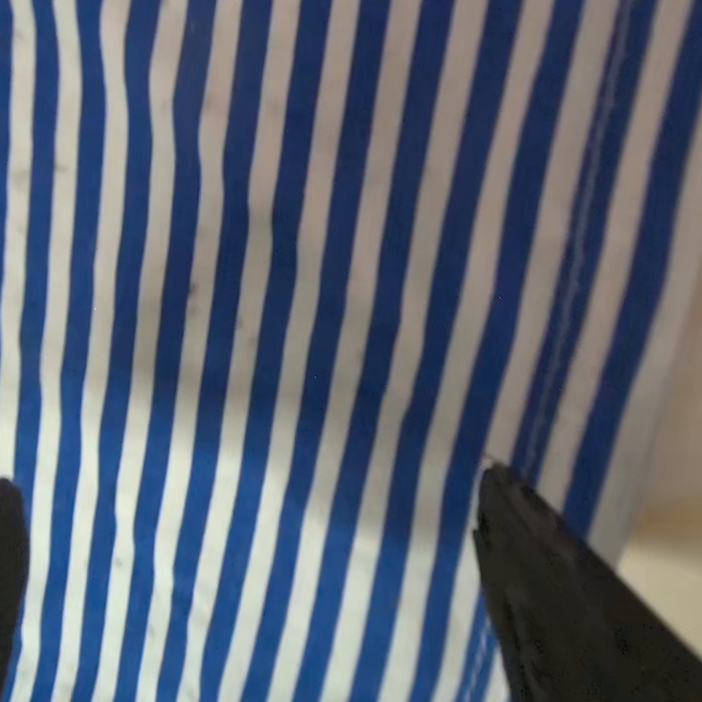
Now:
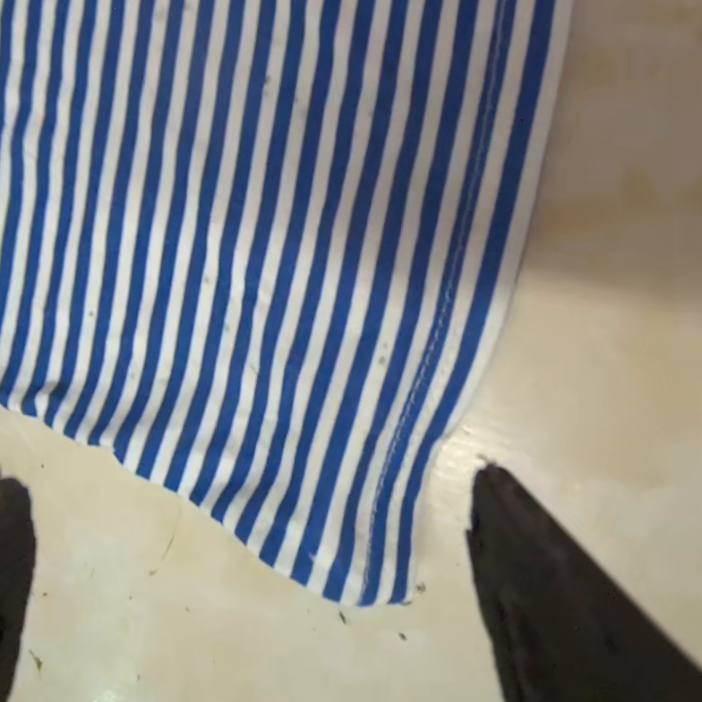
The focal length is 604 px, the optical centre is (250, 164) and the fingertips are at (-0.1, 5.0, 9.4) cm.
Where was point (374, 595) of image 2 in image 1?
out of view
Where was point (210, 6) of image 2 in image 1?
[96, 168]
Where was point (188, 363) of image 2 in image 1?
[100, 670]
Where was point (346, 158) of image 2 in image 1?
[323, 416]
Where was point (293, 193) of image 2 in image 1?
[240, 458]
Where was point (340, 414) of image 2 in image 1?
out of view
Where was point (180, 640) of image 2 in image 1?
out of view
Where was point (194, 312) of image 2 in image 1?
[104, 603]
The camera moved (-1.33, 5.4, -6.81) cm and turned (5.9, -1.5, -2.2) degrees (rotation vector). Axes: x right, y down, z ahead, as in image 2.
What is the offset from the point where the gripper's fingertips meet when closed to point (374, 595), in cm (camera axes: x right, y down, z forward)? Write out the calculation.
Same point in image 1: out of view, so can't triangulate
Estimated depth ≈ 17.8 cm
Right of the camera ≈ 3.7 cm
Down from the camera ≈ 11.9 cm
From the fingertips = (right, down, depth) − fingertips = (3.7, 11.9, 17.8) − (-0.1, 5.0, 9.4) = (3.8, 6.9, 8.4) cm
Is that point where the fingertips would close? no
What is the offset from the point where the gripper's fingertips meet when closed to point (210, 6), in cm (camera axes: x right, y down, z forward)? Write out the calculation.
Same point in image 1: (96, 168)
Lens distortion: small
Corrected for the turn = (96, 168) rotated by (-5.9, 1.5, 2.2) degrees = (111, 225)
Parallax in y = 225 − 6 = 219 px
Pixels from centre = 225 − 164 = 61 px
Depth = (focal length × move down − pixels from centre × move ahead) / parallax = (604 × 5.4 − 61 × (-6.81)) / 219 = (3261.6 − (-415.41)) / 219 = 3677.01 / 219 = 16.8 cm
Right of the camera ≈ -1.1 cm
Down from the camera ≈ -4.1 cm
From the fingertips = (right, down, depth) − fingertips = (-1.1, -4.1, 16.8) − (-0.1, 5.0, 9.4) = (-1.0, -9.1, 7.4) cm
Is that point where the fingertips would close? no
